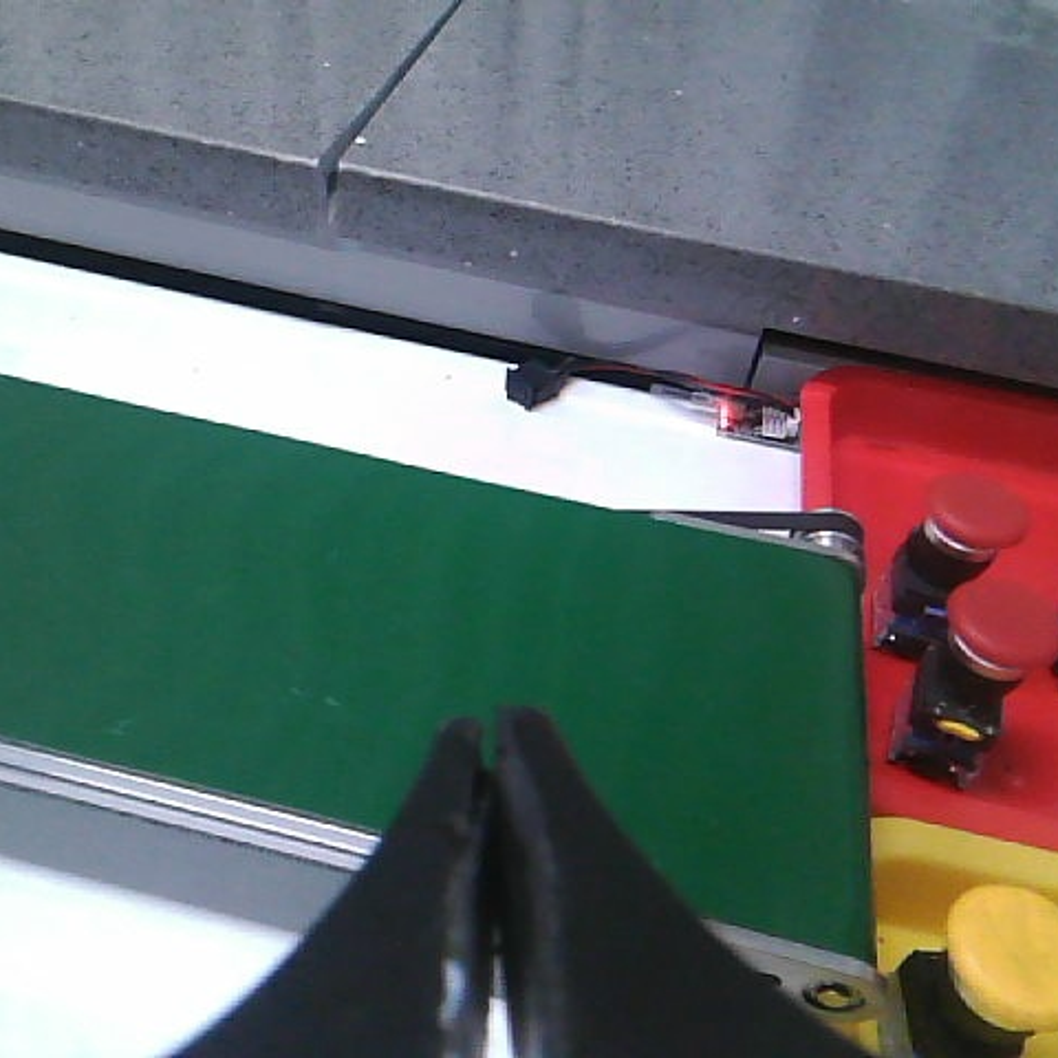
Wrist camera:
- Assuming they are the same real size, which would fill less of this camera's frame, the red button at (977, 512) or the yellow button at (1021, 957)?
- the red button
- With y pointing up, when moving the mouse from the red button at (977, 512) to the yellow button at (1021, 957), is the vertical offset negative or positive?
- negative
